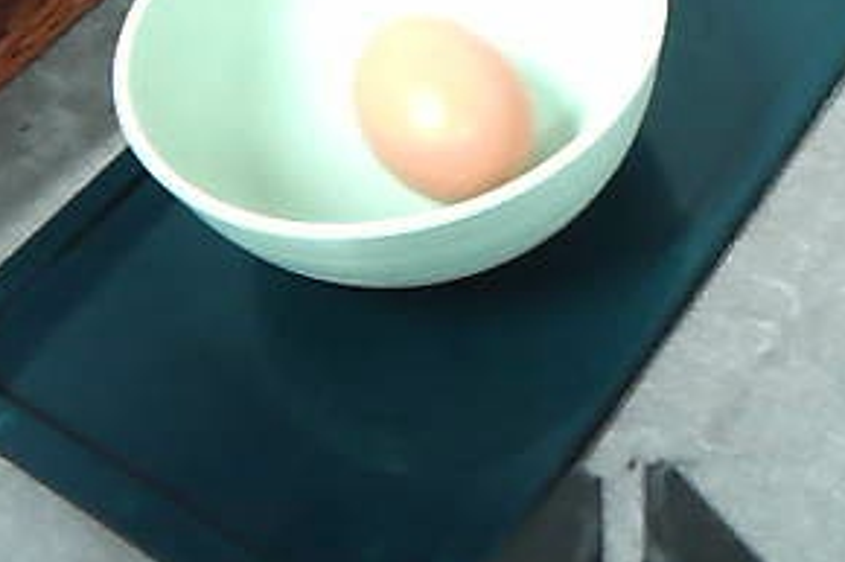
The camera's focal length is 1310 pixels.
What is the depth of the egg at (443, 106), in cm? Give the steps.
True span ≈ 4.3 cm
Edges: (383, 167), (500, 50)
Span in pixels = sqrt((500 - 383)^2 + (167 - 50)^2) = 165 px
Depth = focal length * true span / span in pixels = 1310 * 4.3 / 165 = 34.1 cm
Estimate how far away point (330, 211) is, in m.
0.347
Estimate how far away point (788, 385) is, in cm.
31.6
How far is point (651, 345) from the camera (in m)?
0.321
